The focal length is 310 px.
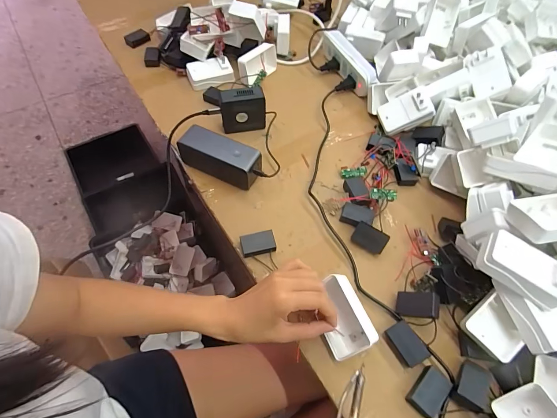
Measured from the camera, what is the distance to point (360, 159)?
520mm

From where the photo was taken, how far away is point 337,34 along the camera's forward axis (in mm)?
640

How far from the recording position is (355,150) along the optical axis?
21.47 inches

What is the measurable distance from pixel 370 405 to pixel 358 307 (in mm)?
113

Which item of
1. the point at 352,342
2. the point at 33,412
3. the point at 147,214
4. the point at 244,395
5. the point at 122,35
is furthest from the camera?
the point at 147,214

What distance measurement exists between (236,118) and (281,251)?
0.25 metres

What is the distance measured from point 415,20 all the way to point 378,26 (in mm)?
76

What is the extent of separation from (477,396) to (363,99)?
510 mm

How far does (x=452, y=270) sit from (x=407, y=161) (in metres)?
0.19

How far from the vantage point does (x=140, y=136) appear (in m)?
1.33

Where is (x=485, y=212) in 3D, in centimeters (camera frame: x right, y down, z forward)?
(26.7, 0.5, 39.5)

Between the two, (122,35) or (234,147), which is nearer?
(234,147)

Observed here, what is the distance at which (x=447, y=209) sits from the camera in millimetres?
487

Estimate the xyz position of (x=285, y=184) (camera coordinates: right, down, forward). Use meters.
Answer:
(0.012, -0.041, 0.505)

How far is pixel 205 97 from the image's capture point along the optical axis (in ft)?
1.93

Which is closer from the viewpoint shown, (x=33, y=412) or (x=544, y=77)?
(x=33, y=412)

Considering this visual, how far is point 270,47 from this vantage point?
0.61 metres

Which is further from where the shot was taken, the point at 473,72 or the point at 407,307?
the point at 473,72

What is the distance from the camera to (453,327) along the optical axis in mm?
398

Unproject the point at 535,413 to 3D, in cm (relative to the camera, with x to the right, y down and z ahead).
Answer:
(27.1, 21.6, 32.2)

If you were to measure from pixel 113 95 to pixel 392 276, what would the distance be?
5.648ft

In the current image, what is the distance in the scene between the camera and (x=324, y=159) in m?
0.54

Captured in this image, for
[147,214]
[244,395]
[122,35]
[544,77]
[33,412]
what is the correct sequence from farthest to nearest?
1. [147,214]
2. [122,35]
3. [544,77]
4. [244,395]
5. [33,412]
